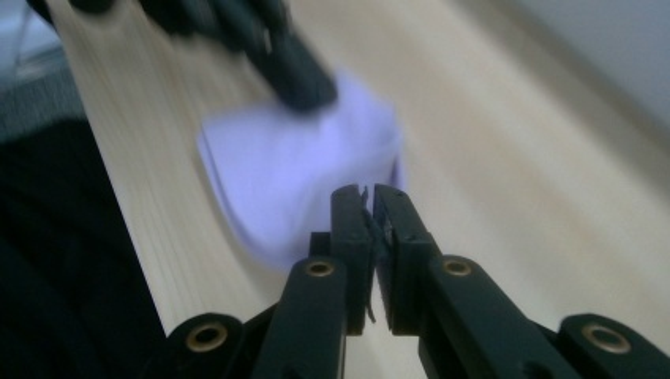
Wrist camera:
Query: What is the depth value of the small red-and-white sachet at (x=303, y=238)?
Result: Not in the image
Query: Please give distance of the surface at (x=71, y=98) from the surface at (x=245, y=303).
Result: About 102.9 cm
